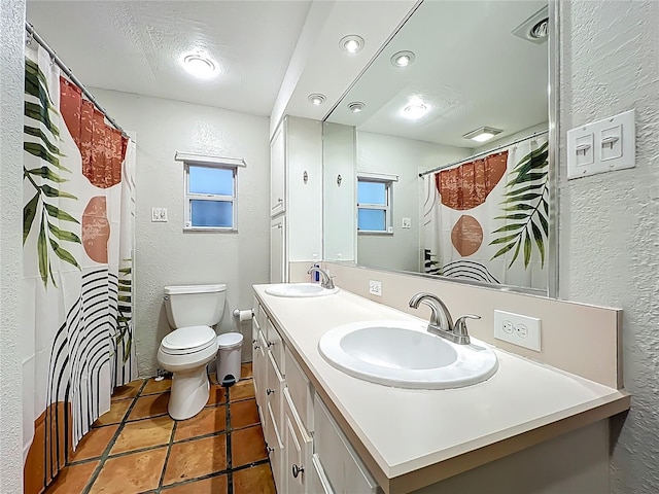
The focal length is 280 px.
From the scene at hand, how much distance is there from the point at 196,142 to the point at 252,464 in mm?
2302

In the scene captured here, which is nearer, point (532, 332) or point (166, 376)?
point (532, 332)

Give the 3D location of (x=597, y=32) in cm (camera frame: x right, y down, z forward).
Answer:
(59, -47, 62)

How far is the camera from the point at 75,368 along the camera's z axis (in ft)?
4.58

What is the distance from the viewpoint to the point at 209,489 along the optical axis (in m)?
1.27

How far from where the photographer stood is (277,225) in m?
2.29

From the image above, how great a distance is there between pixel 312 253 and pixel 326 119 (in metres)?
1.00

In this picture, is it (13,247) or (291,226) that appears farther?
(291,226)

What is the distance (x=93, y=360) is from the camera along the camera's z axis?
1.57 metres

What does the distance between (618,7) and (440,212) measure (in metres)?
0.72

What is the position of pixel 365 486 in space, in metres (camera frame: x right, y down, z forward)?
(0.06, 0.37, 0.44)

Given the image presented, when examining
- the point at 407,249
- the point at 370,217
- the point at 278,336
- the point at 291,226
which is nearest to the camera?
the point at 278,336

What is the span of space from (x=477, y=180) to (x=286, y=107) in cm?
144

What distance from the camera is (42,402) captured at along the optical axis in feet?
3.81

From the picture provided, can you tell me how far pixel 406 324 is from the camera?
99cm

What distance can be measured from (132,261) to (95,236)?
543 mm

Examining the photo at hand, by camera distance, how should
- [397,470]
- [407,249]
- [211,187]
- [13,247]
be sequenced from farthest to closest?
[211,187] > [407,249] > [13,247] > [397,470]

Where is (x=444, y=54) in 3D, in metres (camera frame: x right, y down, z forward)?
(0.48, -0.81, 1.19)

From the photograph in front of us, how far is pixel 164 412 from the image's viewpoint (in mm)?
1822

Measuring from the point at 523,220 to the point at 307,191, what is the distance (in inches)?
59.4

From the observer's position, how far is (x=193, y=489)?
126cm

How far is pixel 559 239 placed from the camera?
27.7 inches

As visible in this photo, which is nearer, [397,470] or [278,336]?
[397,470]
